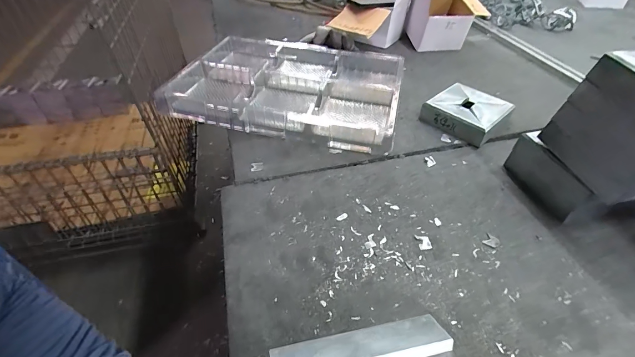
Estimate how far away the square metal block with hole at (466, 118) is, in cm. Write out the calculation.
Edges: (433, 96), (502, 128)
Actual size ~ 14.8 cm
Size in pixels = sqrt((502 - 433)**2 + (128 - 96)**2) = 76 px
Focal length ~ 320 px
Depth = focal length * actual size / size in pixels = 320 * 14.8 / 76 = 62.3 cm
